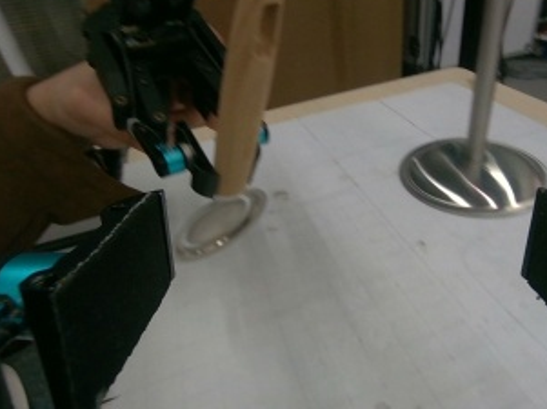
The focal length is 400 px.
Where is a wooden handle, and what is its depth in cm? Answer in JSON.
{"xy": [255, 29], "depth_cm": 16.6}
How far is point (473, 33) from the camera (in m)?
1.348
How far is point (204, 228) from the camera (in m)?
0.388
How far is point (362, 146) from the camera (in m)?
0.488
